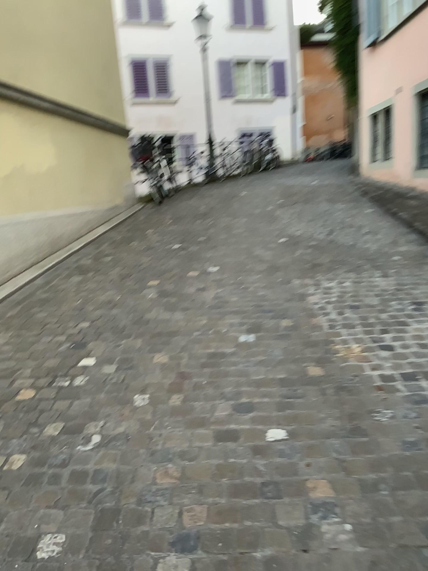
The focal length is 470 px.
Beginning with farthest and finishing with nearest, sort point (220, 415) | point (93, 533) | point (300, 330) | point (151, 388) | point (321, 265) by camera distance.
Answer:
1. point (321, 265)
2. point (300, 330)
3. point (151, 388)
4. point (220, 415)
5. point (93, 533)

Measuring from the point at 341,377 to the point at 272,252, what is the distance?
2490 mm

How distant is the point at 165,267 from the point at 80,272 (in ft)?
2.63

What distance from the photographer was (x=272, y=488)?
1.70 metres

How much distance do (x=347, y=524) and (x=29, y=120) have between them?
444 centimetres

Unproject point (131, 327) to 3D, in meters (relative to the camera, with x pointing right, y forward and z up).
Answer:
(-0.54, 3.16, -0.32)

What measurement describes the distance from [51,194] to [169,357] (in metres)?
2.97

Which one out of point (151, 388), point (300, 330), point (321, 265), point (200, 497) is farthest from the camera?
point (321, 265)

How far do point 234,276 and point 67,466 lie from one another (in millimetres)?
2437

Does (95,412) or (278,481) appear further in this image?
(95,412)

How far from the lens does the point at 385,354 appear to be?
258cm

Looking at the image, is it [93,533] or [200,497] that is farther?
[200,497]

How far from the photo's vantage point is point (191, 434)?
202 centimetres

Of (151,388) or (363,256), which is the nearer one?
(151,388)

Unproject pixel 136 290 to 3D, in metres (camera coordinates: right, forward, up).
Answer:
(-0.63, 3.88, -0.09)

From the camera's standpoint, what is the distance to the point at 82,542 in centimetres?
153

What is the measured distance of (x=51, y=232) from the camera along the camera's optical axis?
4.84 meters

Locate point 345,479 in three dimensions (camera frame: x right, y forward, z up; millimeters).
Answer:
(481, 1720, -727)

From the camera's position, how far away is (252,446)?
6.34 feet

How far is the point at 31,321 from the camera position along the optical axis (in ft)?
11.0

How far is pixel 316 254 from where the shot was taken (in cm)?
461

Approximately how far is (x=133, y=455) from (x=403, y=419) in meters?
1.15

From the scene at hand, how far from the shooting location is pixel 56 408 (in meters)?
2.29
